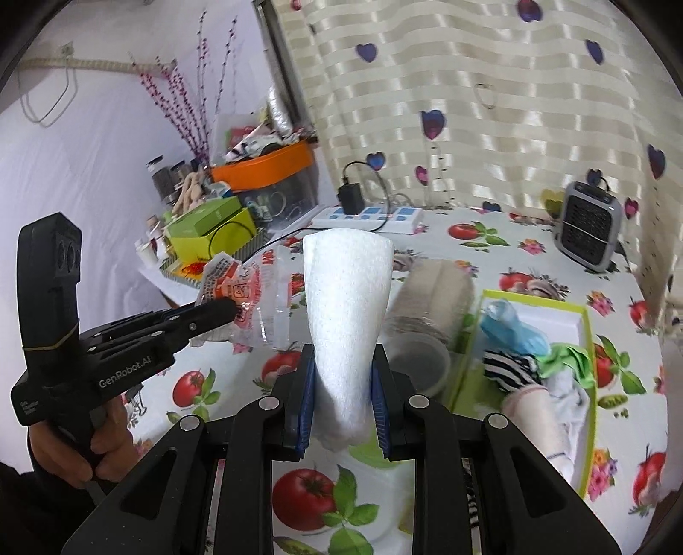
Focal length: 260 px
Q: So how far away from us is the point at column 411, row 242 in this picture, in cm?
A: around 47.7 cm
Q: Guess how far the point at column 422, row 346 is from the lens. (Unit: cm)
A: around 22.5 cm
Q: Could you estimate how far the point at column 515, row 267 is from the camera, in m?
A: around 0.352 m
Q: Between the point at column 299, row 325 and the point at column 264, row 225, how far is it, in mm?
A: around 432 mm
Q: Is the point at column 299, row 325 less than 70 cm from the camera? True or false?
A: true
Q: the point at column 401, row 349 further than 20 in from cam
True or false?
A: false
